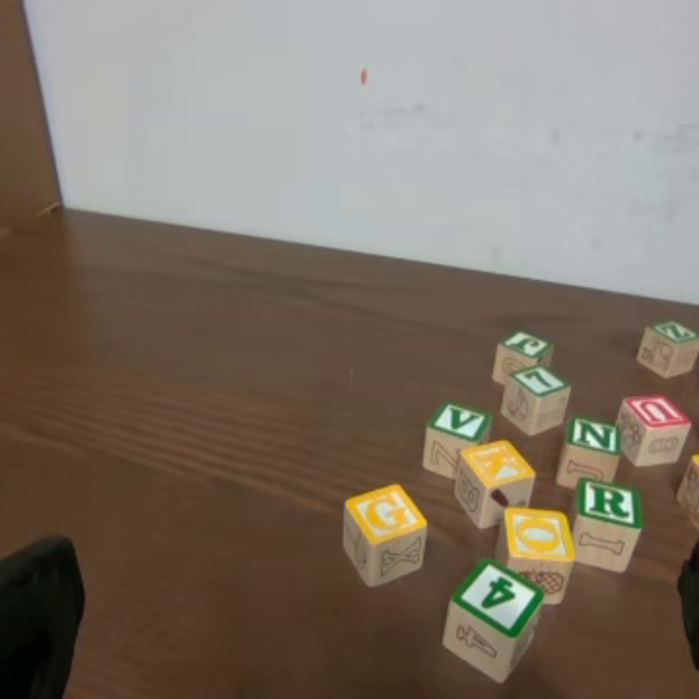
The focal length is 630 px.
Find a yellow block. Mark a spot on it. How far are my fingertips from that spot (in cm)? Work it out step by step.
Where the fingertips would meet: pixel (371, 573), depth: about 9.5 cm
Yellow block: pixel (387, 515), depth: about 29.3 cm
Ahead = object depth - fingertip depth = 29.3 - 9.5 = 19.8 cm
Right of the fingertips: about 0.5 cm
Down from the fingertips: about 4.3 cm
Distance = sqrt(ahead^2 + right^2 + down^2) = sqrt(19.8^2 + 0.5^2 + 4.3^2) = 20.3 cm
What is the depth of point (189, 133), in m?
0.638
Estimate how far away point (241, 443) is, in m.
0.378
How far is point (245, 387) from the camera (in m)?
0.429
